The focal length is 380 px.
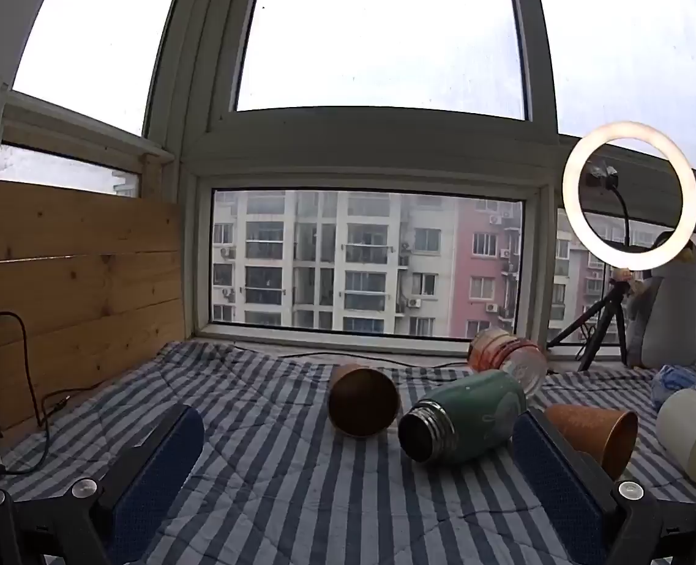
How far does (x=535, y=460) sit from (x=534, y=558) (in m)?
0.174

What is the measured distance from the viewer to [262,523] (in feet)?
0.722

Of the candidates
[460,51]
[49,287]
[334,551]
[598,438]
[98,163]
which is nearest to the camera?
[334,551]

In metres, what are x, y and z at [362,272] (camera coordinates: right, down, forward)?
(0.029, -0.020, 0.749)

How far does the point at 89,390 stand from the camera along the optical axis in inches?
16.10

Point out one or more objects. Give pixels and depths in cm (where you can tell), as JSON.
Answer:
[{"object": "copper cup", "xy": [599, 427], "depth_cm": 24.6}, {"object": "green flask", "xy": [460, 416], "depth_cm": 29.5}, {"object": "striped quilt", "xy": [296, 522], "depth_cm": 22.5}, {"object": "wooden board", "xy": [76, 284], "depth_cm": 41.8}, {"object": "clear pink bottle", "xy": [507, 358]}, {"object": "brown cup", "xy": [362, 401], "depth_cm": 37.0}]

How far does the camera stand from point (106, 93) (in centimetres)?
51.2

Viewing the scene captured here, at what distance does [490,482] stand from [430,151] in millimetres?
551

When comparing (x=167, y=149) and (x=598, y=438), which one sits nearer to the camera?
(x=598, y=438)

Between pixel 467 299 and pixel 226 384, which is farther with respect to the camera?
pixel 467 299

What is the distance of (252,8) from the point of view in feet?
2.217

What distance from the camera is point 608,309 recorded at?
0.556 m

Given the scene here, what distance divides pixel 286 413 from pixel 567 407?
0.298m

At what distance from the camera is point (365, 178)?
0.685 m

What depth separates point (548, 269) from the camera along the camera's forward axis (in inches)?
25.58

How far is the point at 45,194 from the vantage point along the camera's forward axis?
35.3 centimetres

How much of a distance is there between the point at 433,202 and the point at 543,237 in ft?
0.746

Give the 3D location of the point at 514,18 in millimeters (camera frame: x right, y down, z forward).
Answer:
(354, -579, 613)
